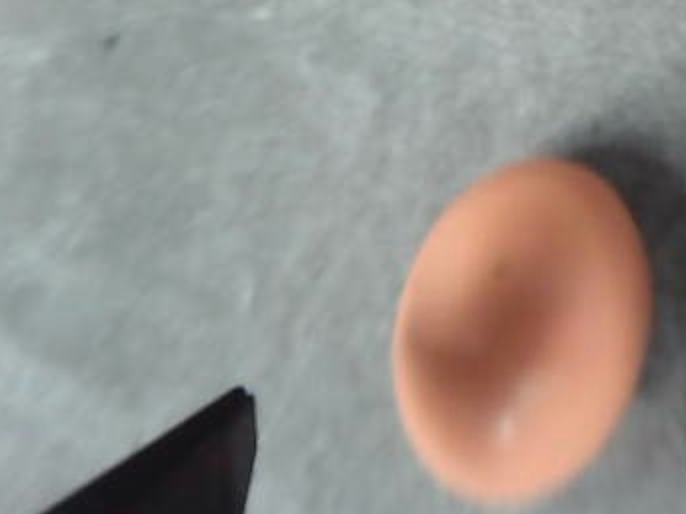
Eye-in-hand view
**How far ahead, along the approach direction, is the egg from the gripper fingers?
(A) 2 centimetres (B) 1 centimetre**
A

